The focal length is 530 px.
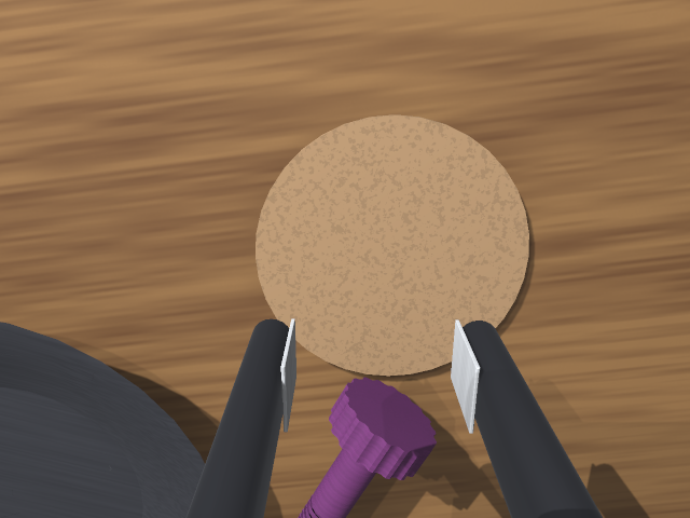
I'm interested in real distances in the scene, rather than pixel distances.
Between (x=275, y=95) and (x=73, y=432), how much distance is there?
15.8 cm

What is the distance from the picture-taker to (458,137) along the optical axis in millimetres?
176

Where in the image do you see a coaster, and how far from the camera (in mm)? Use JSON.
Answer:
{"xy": [390, 243], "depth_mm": 188}

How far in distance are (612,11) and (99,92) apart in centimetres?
16.8

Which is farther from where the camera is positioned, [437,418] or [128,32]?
[437,418]

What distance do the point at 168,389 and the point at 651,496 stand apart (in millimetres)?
211

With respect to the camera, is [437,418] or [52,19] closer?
[52,19]

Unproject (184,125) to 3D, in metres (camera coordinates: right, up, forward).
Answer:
(-0.054, 0.045, 0.179)

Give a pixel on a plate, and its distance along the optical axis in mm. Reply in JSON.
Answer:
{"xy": [84, 438], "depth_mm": 217}

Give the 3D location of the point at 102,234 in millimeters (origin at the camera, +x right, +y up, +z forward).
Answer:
(-88, 9, 192)

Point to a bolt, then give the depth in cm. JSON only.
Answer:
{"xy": [372, 441], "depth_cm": 17.7}

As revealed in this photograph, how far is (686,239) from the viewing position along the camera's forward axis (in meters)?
0.191

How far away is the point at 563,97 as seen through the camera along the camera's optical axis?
17.5 centimetres

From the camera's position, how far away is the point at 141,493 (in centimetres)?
22.6

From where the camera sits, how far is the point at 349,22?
0.168m

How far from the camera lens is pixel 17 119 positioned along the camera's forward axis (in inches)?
7.05

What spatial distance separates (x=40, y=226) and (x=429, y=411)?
6.48 inches

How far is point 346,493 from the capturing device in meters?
0.196

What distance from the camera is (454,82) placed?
17.4cm

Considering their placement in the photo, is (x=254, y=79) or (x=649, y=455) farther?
(x=649, y=455)
